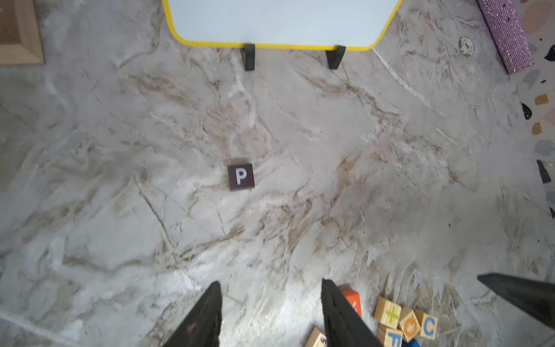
what's the forward distance to the yellow block seen at (390,336) from the fingertips along the gripper's axis
(a) 6.4 inches (b) 12.1 inches (c) 3.4 inches

(c) 3.4 inches

left or right of the jaws: the yellow block seen at (390,336)
(a) right (b) left

(a) right

